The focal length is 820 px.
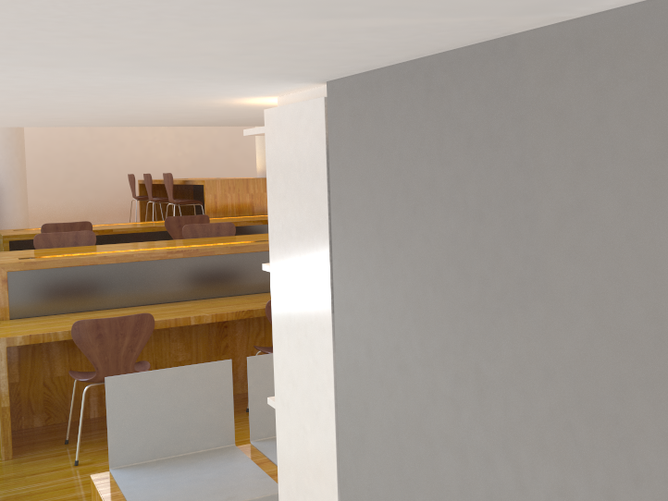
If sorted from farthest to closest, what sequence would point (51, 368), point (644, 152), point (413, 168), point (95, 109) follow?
1. point (51, 368)
2. point (95, 109)
3. point (413, 168)
4. point (644, 152)

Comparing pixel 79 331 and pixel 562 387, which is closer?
pixel 562 387

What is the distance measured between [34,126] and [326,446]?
167cm

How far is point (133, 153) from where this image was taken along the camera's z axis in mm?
11549

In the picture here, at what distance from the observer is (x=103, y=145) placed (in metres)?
11.4

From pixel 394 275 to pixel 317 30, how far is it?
0.52m

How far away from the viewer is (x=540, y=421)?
106 cm

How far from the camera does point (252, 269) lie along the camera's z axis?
520cm

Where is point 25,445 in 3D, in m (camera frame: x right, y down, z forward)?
(-1.58, 1.00, 4.40)

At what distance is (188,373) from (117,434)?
12.5 inches

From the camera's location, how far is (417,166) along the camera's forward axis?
4.26ft

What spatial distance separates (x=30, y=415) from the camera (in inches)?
184

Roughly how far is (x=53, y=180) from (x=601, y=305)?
36.2 ft

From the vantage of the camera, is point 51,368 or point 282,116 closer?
point 282,116

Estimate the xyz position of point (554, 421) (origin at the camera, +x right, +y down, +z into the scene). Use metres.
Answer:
(0.28, 0.22, 1.04)

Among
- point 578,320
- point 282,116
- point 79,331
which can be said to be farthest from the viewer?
point 79,331

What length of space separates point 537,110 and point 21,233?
21.5 feet

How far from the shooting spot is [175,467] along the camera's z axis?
2.98 meters

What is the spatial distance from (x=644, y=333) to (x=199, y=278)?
4334mm

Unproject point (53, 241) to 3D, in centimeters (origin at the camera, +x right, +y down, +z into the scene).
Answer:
(-184, -6, 555)

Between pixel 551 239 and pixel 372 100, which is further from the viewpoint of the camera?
pixel 372 100

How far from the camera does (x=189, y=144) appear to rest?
38.9 ft

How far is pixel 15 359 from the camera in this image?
462cm
